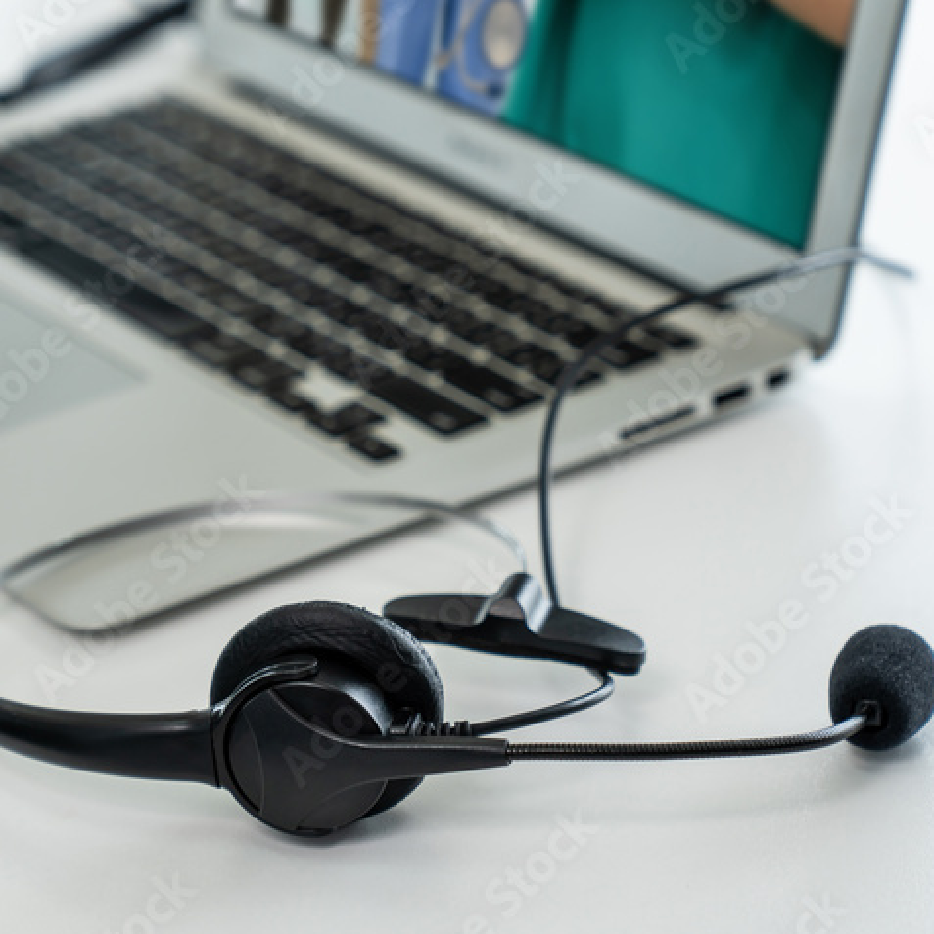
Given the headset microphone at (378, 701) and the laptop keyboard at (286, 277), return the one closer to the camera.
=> Should be the headset microphone.
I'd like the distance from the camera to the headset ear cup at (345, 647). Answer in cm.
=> About 68.9 centimetres from the camera.
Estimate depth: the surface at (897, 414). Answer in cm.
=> Approximately 84.4 centimetres.
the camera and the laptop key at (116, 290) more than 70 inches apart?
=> no
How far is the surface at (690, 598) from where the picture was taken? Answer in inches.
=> It's about 30.2 inches away.
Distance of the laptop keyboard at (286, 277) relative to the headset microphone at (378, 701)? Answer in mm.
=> It comes to 233 millimetres.
